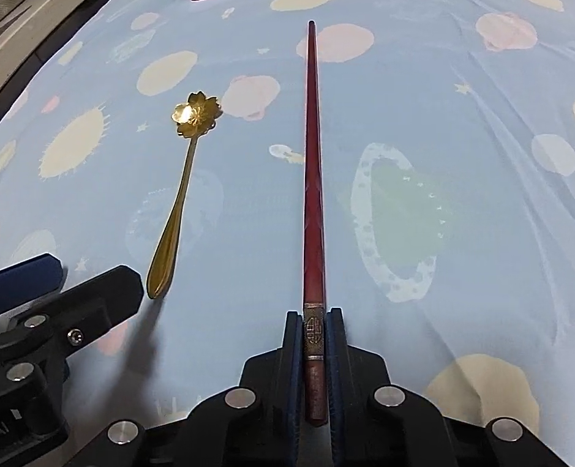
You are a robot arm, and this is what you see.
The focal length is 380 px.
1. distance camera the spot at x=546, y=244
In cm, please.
It's roughly 11.7 cm from the lens.
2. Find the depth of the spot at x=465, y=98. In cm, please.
Approximately 16.3 cm.
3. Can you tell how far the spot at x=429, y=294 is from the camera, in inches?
4.8 in, roughly.
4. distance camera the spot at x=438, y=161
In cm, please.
I'd estimate 14.8 cm.
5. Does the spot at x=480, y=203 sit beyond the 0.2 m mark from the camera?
no
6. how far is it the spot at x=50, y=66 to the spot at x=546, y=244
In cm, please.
My estimate is 46.0 cm.
